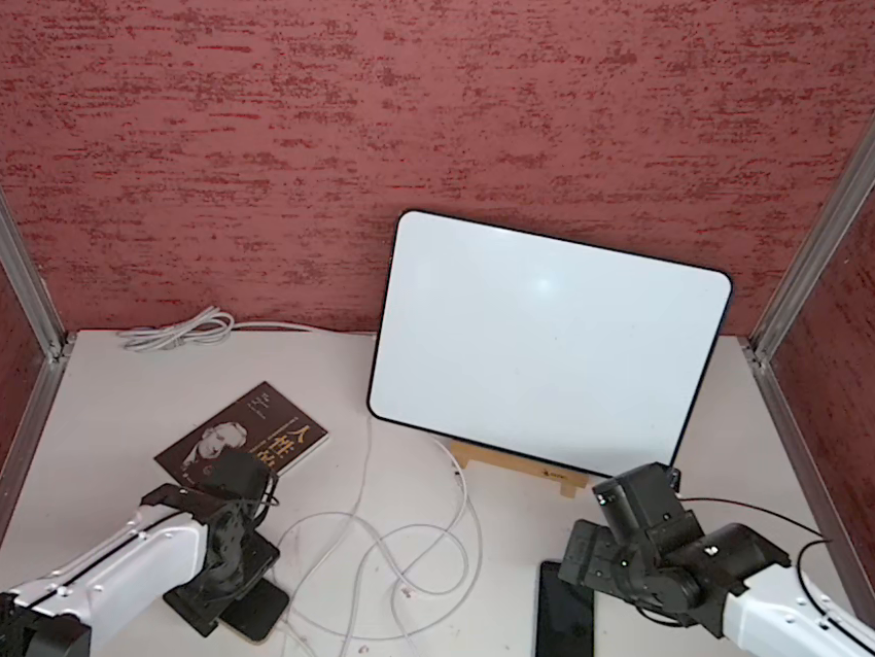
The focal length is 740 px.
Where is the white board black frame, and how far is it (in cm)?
(581, 354), 91.7 cm
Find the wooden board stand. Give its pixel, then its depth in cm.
(571, 483), 101.7 cm
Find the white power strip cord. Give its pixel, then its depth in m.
(211, 320), 1.211 m
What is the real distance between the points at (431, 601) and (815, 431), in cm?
67.0
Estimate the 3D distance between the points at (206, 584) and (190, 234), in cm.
56.9
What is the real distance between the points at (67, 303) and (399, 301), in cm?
57.6
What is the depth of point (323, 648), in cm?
89.9
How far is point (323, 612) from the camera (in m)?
0.930
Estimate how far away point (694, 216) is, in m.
1.091
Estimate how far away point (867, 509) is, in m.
1.025
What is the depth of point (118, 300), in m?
1.211
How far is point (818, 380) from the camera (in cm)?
113.6
